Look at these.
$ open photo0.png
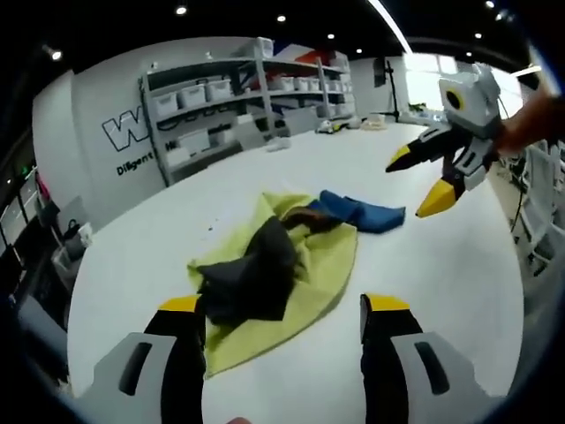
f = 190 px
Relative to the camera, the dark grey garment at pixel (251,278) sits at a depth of 195 mm.
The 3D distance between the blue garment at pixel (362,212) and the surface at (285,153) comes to 620 mm.
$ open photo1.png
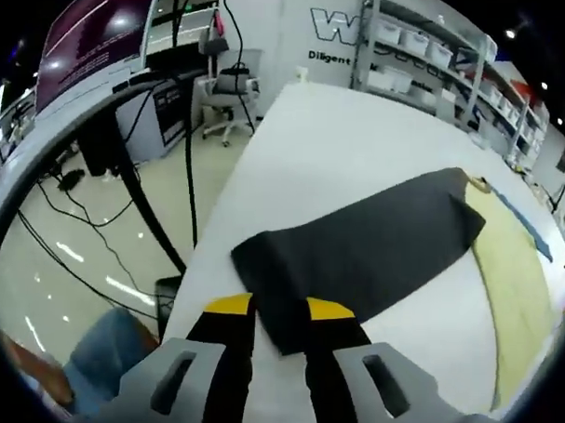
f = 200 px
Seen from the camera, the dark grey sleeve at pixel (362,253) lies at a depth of 160 mm.
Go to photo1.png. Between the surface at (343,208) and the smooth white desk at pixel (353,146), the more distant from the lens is the smooth white desk at pixel (353,146).
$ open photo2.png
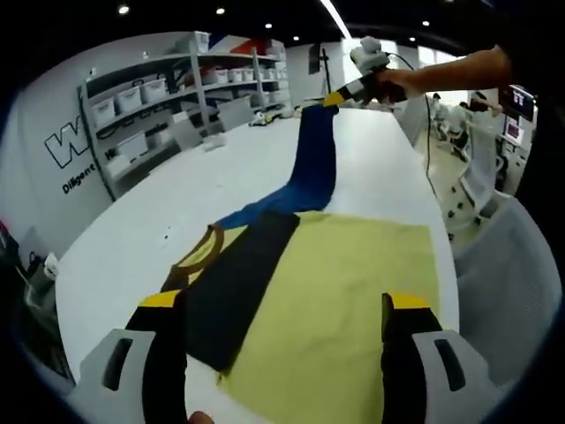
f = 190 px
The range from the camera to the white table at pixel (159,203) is 517 mm.
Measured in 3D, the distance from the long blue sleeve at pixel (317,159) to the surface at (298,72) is 5177 mm.
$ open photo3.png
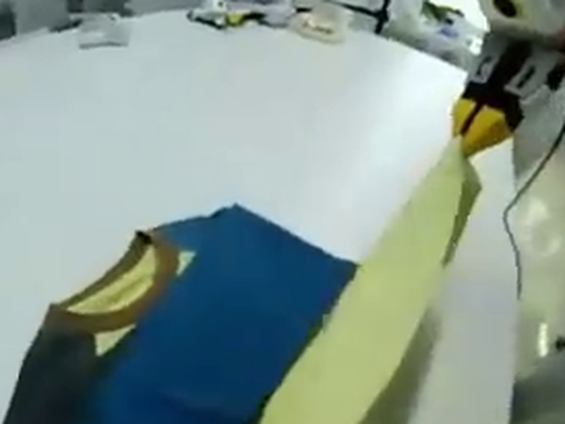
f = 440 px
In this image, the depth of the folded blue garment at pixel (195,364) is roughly 306 mm.
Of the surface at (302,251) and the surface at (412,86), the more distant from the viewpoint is the surface at (412,86).
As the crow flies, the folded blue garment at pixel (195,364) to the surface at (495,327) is 323 mm.
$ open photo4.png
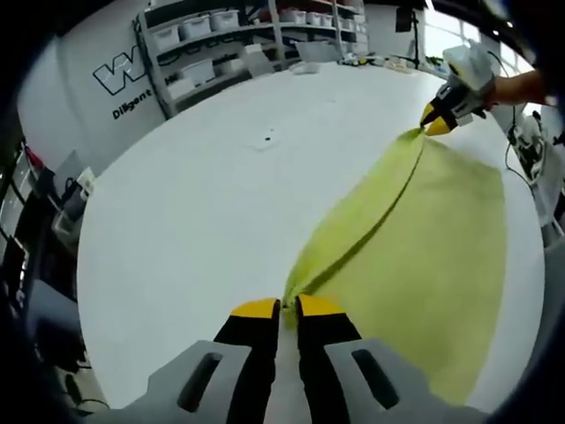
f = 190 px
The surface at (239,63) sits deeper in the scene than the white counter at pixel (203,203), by 1326 mm.
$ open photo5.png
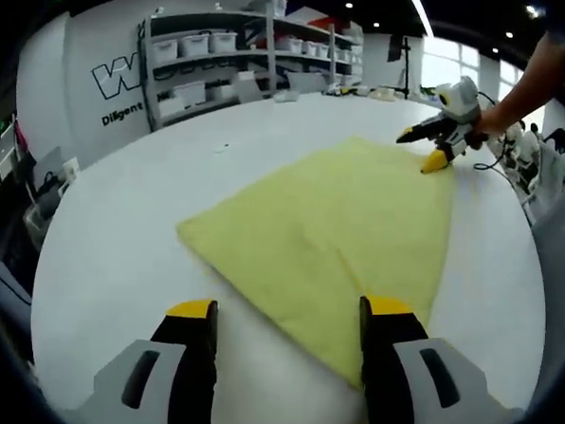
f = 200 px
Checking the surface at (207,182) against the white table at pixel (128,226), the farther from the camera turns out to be the surface at (207,182).
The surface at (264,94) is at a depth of 2156 mm.
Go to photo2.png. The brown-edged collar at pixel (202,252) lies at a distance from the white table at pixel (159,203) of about 341 mm.
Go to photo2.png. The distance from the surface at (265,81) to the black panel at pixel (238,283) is 4038 mm.
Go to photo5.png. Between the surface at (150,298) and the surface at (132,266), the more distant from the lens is the surface at (132,266).
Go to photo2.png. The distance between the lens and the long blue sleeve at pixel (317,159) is 396 mm.
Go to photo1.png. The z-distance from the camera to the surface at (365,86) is 1592 mm.
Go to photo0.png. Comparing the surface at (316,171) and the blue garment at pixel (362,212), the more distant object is the surface at (316,171).
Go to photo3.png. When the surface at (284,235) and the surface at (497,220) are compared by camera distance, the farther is the surface at (497,220).
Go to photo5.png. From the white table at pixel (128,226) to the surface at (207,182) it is 130 mm.
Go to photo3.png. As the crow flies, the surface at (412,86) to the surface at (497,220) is 692 mm.
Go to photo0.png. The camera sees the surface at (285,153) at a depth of 843 mm.
